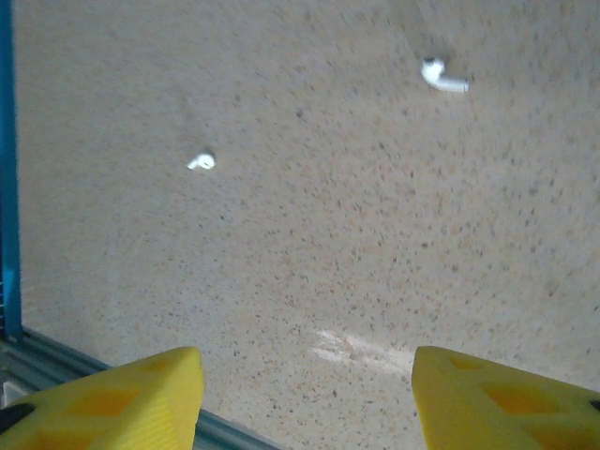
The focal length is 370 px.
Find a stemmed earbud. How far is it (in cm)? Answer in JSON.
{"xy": [435, 74], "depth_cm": 22.9}
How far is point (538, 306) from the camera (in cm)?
21.7
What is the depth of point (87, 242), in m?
0.441
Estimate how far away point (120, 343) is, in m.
0.422
